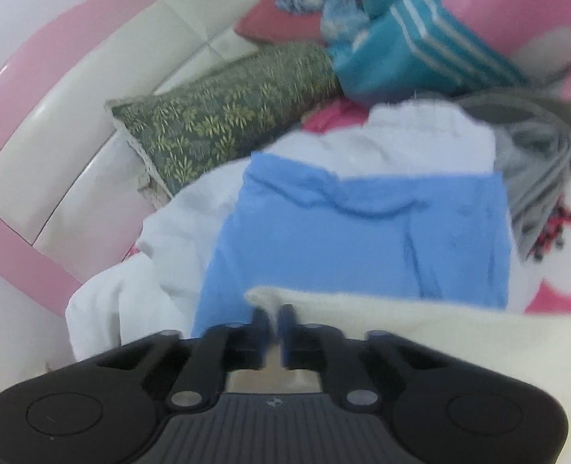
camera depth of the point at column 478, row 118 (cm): 23.1
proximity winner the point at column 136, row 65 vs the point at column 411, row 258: point at column 411, row 258
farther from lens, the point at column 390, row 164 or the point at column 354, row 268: point at column 390, row 164
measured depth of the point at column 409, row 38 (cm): 25.4
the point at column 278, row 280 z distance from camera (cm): 17.2
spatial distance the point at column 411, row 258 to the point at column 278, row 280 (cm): 9.4
